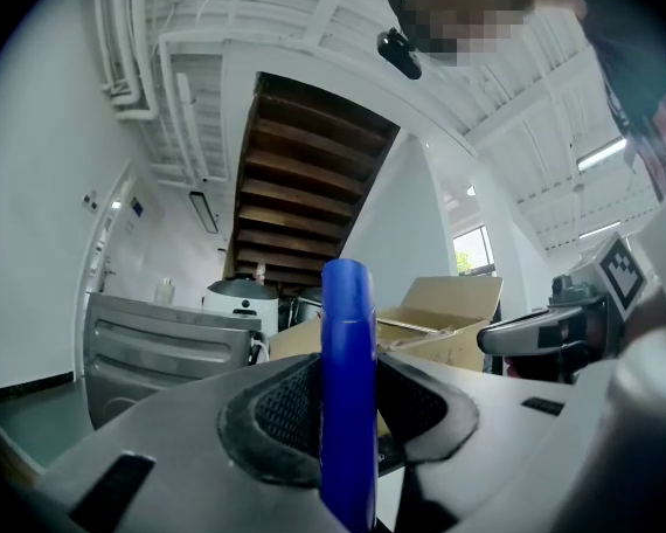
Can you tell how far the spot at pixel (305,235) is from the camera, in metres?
2.037 metres
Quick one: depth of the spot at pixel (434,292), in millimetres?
913 millimetres
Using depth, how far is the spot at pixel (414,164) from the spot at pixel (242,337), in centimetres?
161.4 centimetres
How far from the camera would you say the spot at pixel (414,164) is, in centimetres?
126.0 centimetres
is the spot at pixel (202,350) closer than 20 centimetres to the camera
No
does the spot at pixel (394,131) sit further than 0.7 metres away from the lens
Yes
